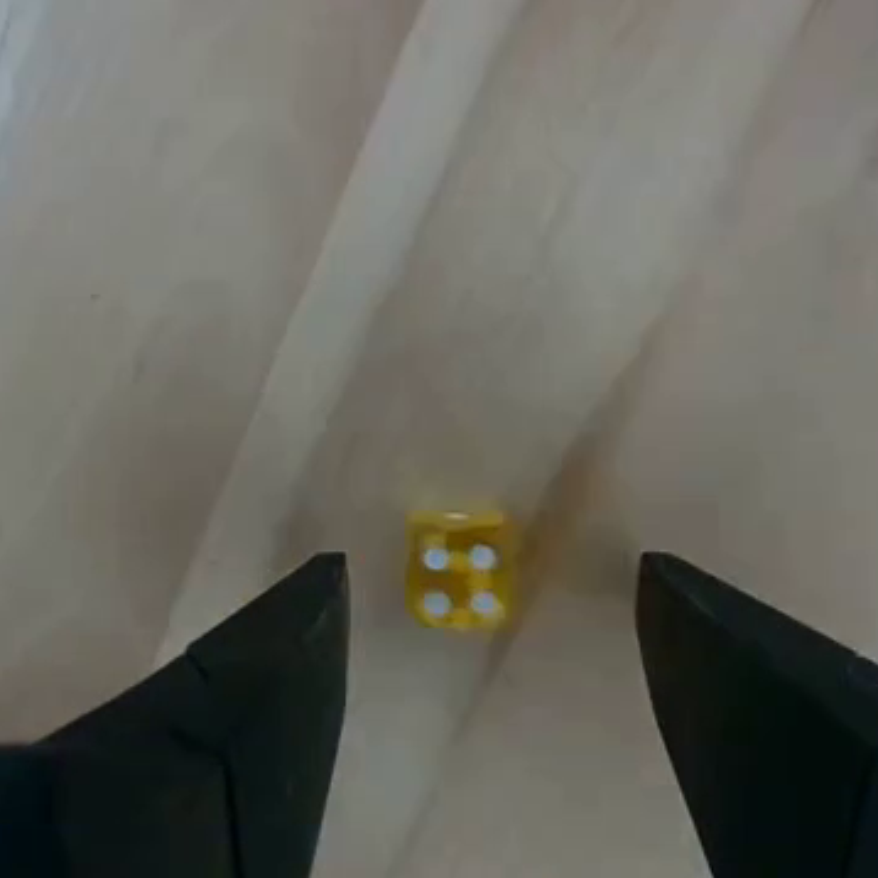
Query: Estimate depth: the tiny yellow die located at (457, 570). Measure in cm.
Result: 10.9
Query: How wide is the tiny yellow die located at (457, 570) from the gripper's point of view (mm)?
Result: 15
